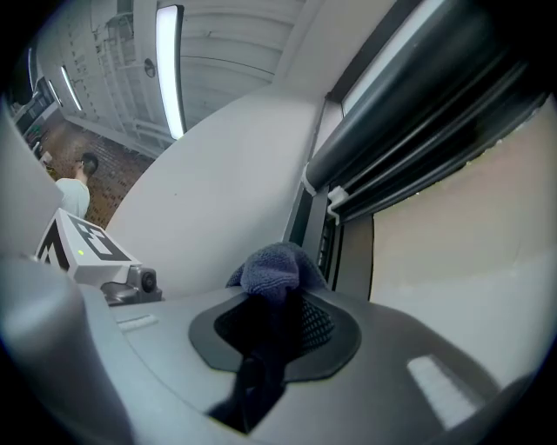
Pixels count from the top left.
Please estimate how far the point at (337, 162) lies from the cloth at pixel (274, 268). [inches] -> 5 inches
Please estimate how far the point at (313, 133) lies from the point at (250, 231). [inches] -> 15 inches
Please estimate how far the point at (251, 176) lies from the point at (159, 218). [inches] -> 6 inches
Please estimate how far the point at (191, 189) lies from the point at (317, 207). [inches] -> 8 inches
